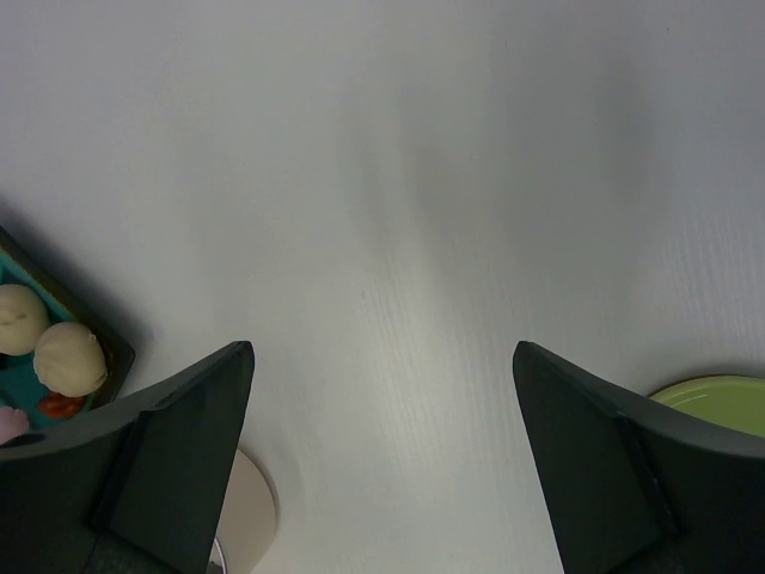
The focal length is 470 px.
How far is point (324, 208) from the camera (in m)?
0.29
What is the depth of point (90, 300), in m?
0.38
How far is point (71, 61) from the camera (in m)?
0.34
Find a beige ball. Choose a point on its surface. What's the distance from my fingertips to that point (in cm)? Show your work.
Where the fingertips would meet: at (381, 353), depth ~ 14.9 cm
Beige ball: at (69, 364), depth ~ 34.1 cm
Forward = object depth - fingertip depth = 34.1 - 14.9 = 19.2 cm
Right of the fingertips ~ -23.2 cm
Down from the fingertips ~ 3.4 cm
Straight-line distance = sqrt(forward**2 + right**2 + down**2) = sqrt(19.2**2 + (-23.2)**2 + 3.4**2) = 30.3 cm
